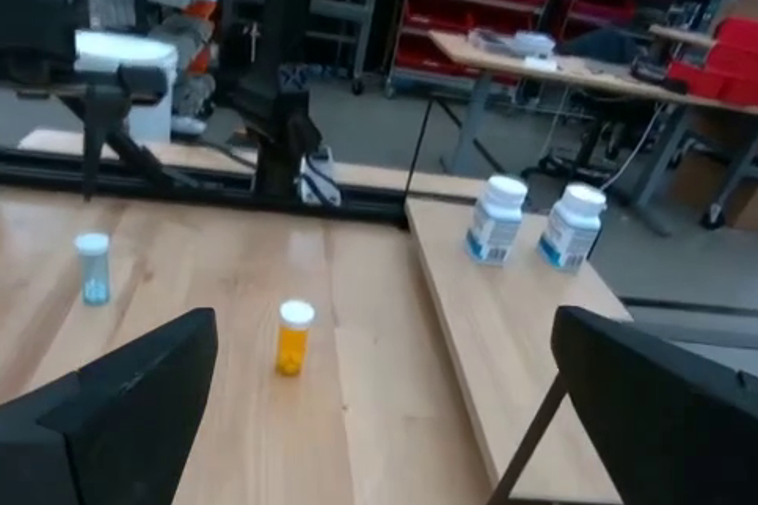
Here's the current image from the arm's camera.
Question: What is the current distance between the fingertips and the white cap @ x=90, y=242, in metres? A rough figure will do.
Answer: The gap from the gripper tips to the white cap @ x=90, y=242 is around 0.38 m.

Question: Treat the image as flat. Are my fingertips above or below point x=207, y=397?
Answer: In the image, the fingertips are above point x=207, y=397.

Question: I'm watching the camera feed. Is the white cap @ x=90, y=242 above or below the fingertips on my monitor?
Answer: The white cap @ x=90, y=242 appears above the fingertips in the photo.

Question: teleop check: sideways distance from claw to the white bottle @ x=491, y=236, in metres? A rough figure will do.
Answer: Measured left/right from the fingertips, the white bottle @ x=491, y=236 sits 0.15 m right.

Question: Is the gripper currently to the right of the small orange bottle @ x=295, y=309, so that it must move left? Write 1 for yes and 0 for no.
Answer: 1

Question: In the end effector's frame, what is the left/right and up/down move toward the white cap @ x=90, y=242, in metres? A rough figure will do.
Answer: Aligning the claw with the white cap @ x=90, y=242 in gripper coordinates takes 0.22 m left and 0.10 m down.

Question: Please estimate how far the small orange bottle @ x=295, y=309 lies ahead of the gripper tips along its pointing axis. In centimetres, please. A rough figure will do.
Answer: The axial distance from the jaws to the small orange bottle @ x=295, y=309 is 25 cm.

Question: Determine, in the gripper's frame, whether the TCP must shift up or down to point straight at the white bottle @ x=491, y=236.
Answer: In the gripper's frame, the vertical direction toward the white bottle @ x=491, y=236 is down.

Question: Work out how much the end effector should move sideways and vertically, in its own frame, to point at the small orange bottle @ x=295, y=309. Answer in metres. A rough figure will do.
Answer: To center the small orange bottle @ x=295, y=309 on the tool axis, the gripper moves 0.04 m left and 0.13 m down.

